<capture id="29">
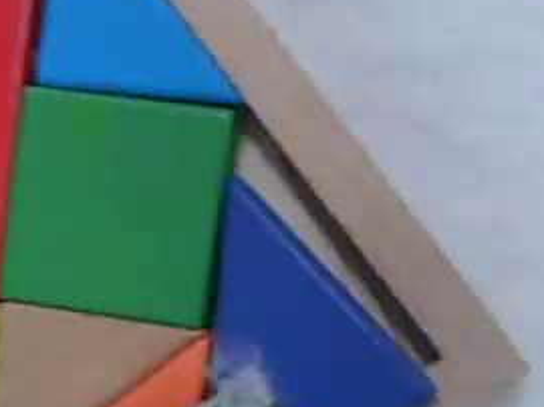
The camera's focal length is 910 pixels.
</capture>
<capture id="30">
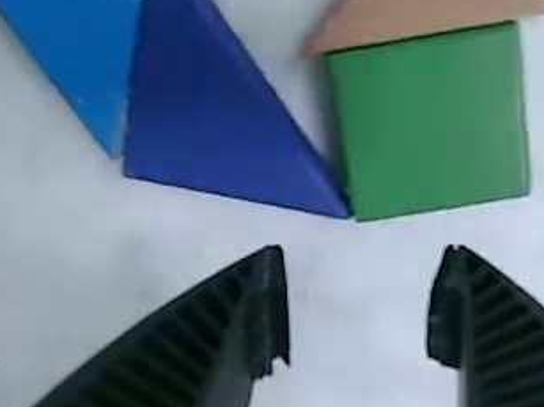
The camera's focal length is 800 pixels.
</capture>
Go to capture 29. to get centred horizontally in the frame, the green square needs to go right.
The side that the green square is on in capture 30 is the right.
